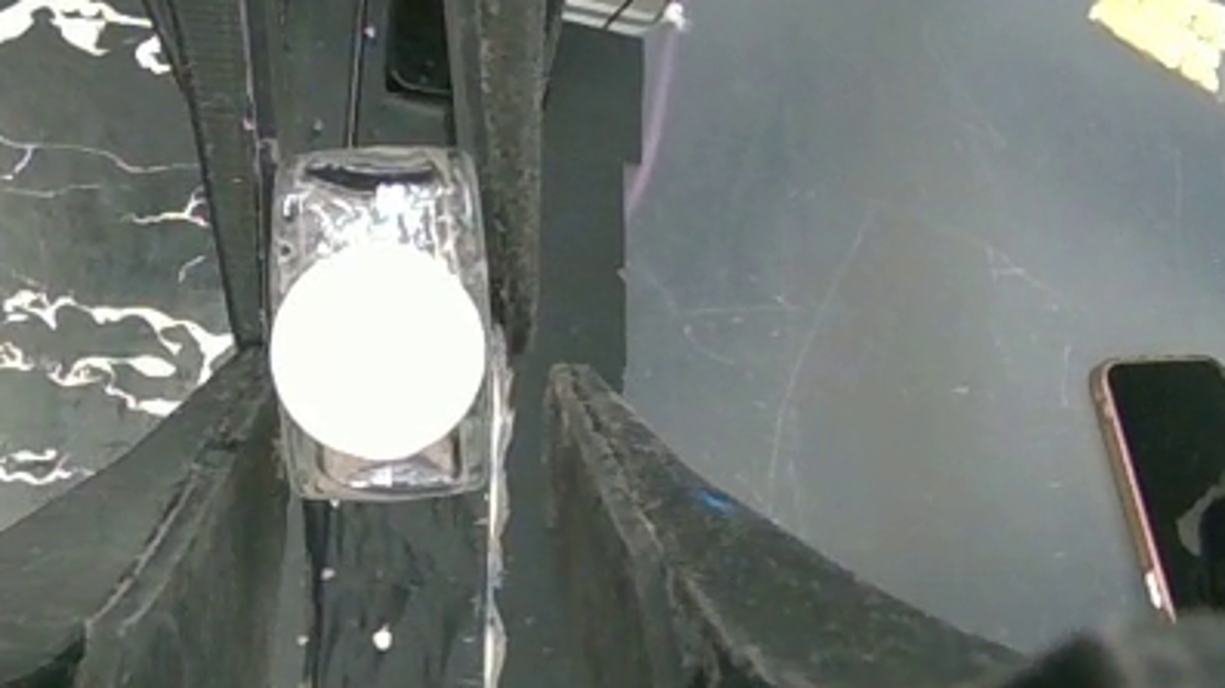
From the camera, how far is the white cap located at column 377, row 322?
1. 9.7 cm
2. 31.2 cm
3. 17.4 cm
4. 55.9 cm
1. 9.7 cm
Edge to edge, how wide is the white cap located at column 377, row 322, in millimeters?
16 mm
